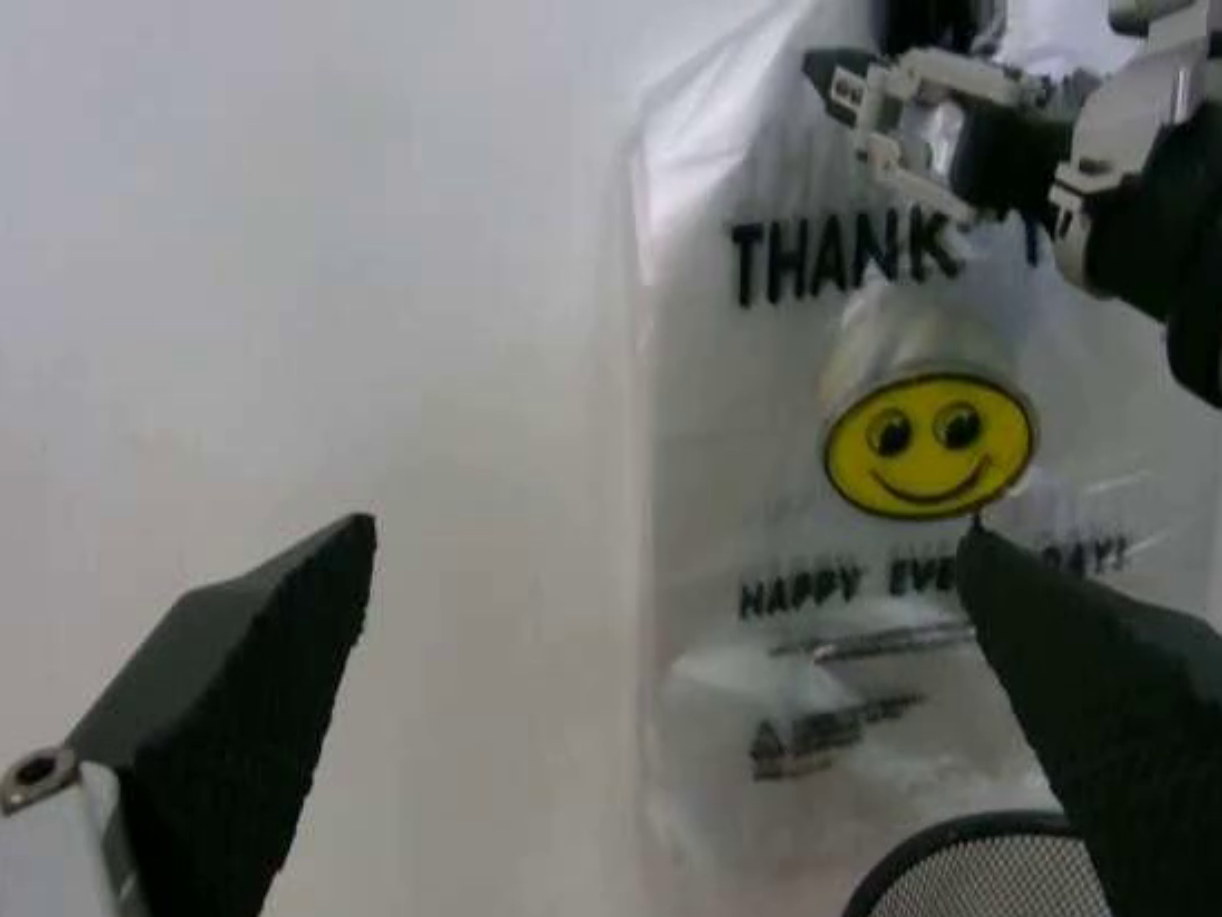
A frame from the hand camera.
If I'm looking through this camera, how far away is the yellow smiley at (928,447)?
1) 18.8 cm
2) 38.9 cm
2)
